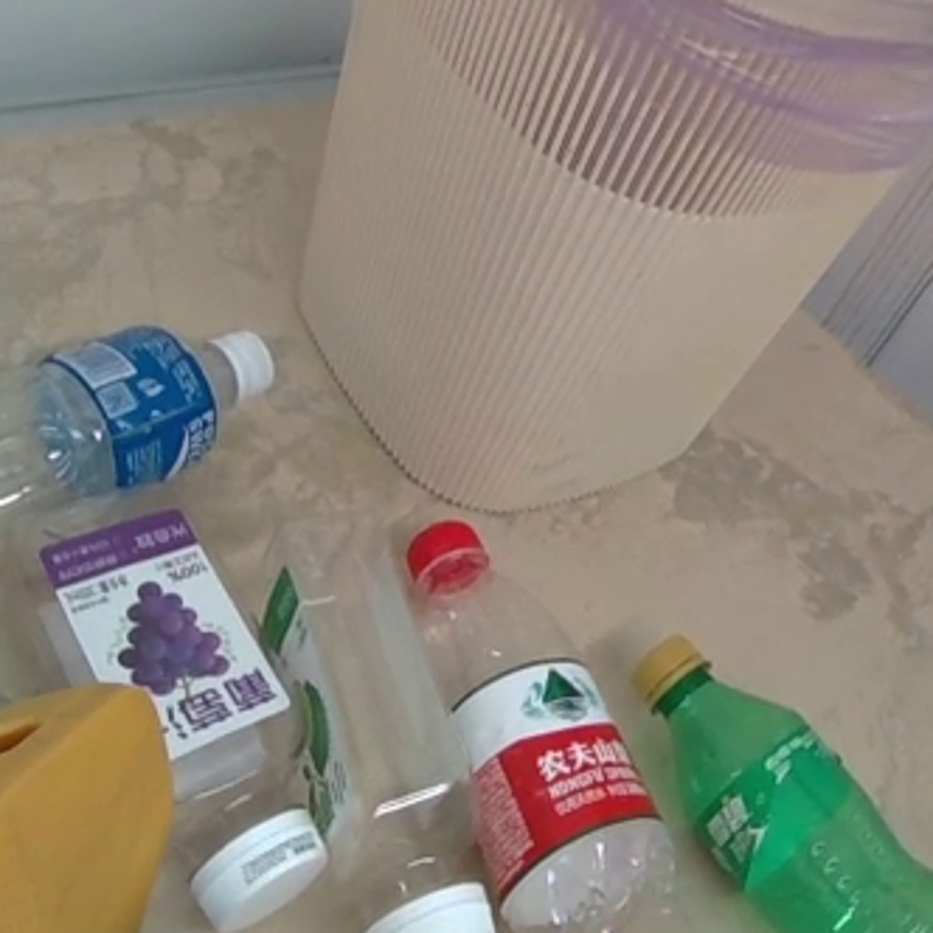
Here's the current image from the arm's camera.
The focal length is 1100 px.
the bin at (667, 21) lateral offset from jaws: 20 mm to the right
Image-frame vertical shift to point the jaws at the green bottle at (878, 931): down
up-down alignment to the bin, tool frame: 4 mm up
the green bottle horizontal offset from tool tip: 99 mm to the right
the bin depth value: 355 mm
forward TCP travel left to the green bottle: 185 mm
